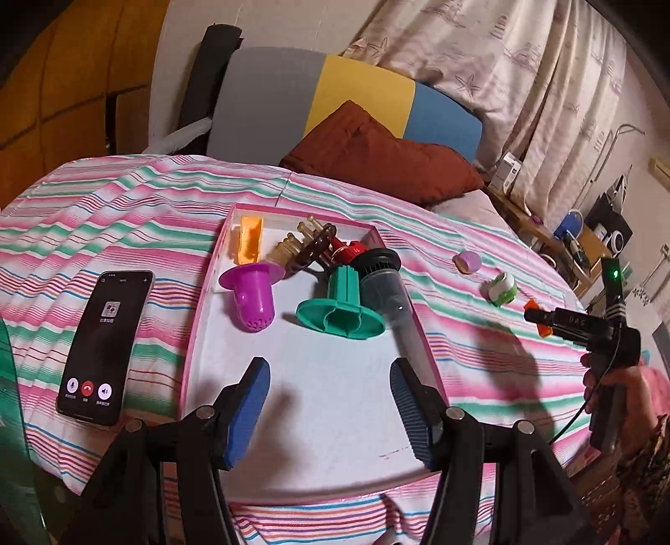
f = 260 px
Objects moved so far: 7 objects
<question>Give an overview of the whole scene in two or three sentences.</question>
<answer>A white tray with a pink rim sits on a striped cloth and holds a cluster of colourful plastic objects at its far end, with a phone to its left and a few small items to its right. Black gripper jaws with blue pads reach in from the bottom, and a hand on the right holds a black device. Behind them are a brown pillow, a grey, yellow and blue cushioned panel, and a patterned curtain.</answer>
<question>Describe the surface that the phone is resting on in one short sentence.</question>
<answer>It is resting on a striped cloth in pink, white, green and blue.</answer>
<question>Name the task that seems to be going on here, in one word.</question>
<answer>Sorting</answer>
<question>From where the camera sits, does the pink-rimmed white tray at (335,410) lie nearer than the orange block at (249,236)? Write 1 for yes and 0 for no.</question>
<answer>1</answer>
<question>The teal spool at (341,310) is how far from the camera? Measure in cm.</question>
<answer>approximately 21.4 centimetres</answer>
<question>How far from the camera would you say the purple cup at (251,293) is? Measure in cm.</question>
<answer>approximately 18.8 centimetres</answer>
<question>The brown pillow at (377,155) — depth? Measure in cm.</question>
<answer>approximately 53.2 centimetres</answer>
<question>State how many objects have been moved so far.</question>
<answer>So far, 7 objects have been moved.</answer>
